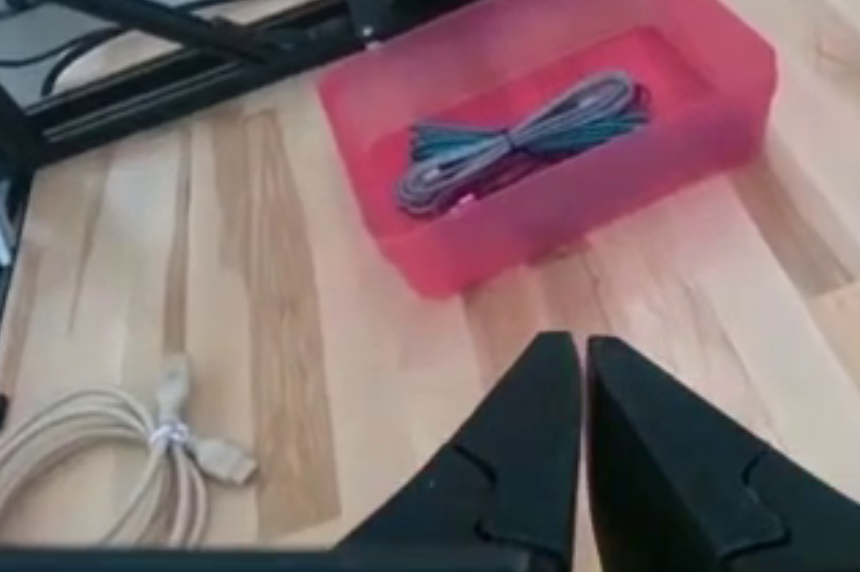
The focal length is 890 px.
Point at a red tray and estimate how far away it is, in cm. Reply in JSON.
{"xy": [710, 105], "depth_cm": 50.5}
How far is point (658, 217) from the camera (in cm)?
53.6
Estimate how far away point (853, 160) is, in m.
0.53
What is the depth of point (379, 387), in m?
0.51
